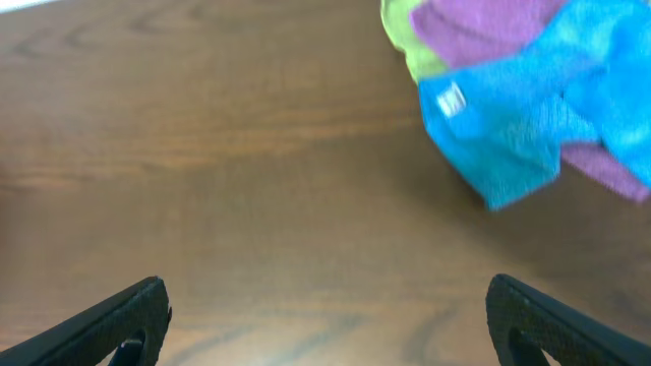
> How far from the camera would you say pixel 410,346 is (mm)?
280 mm
> How far from the camera would you say pixel 286,342 is (mm)?
296 mm
> How far from the camera would you say pixel 205,40 is (mm)?
447 mm
> How far from the camera would you say pixel 424,79 is (mm)?
343 mm
